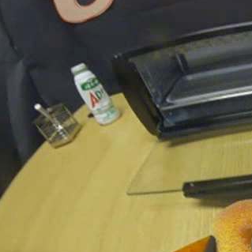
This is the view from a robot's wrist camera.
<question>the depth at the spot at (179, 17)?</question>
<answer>I'd estimate 33.6 inches.</answer>
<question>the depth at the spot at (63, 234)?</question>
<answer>I'd estimate 13.4 inches.</answer>
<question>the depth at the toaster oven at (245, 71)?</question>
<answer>I'd estimate 16.6 inches.</answer>
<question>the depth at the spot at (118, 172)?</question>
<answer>I'd estimate 16.4 inches.</answer>
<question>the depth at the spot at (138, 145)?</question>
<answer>I'd estimate 18.7 inches.</answer>
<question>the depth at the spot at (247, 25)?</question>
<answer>I'd estimate 11.1 inches.</answer>
